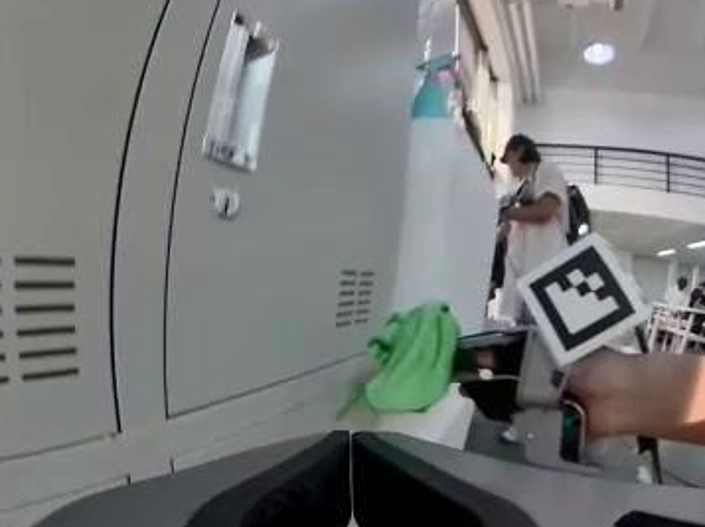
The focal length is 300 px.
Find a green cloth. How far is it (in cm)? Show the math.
Location: (411, 352)
Endpoints: (403, 411), (420, 306)
Size in pixels = √((420 - 403)² + (411 - 306)²) = 106 px
Physical size ≈ 9.3 cm
Depth = focal length × physical size / size in pixels = 300 × 9.3 / 106 = 26.3 cm
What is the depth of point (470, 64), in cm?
340.5
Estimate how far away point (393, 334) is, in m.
0.27
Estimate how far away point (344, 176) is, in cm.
28.6
